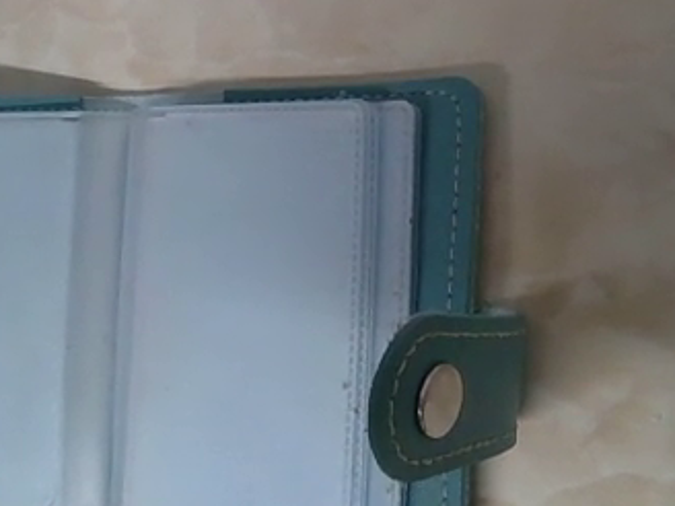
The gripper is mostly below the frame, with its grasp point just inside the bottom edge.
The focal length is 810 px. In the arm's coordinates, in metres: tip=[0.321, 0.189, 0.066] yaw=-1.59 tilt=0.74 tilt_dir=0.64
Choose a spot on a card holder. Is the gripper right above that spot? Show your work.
Card holder: pixel (136, 395)
Spot straight below the gripper: (496, 423)
Error right in the image ≈ -0.080 m
Error up in the image ≈ -0.002 m
Image right, in the arm's axes = (cos(yaw), sin(yaw)) = (cos(-1.59), sin(-1.59)) = (-0.019, -1.000)
Image up, in the arm's axes = (-sin(yaw), cos(yaw)) = (1.000, -0.019)
Move = error right × image right + error up × image up = -0.080 × (-0.019, -1.000) + (-0.002) × (1.000, -0.019) = (0.000, 0.080) m
Goal = tip + move = (0.321, 0.189) + (0.000, 0.080) = (0.321, 0.269) m
Length of the move = √(0.000² + 0.080²) = 0.080 m
Lined up (within 0.02 m)? 0.080 ≥ 0.02, so no
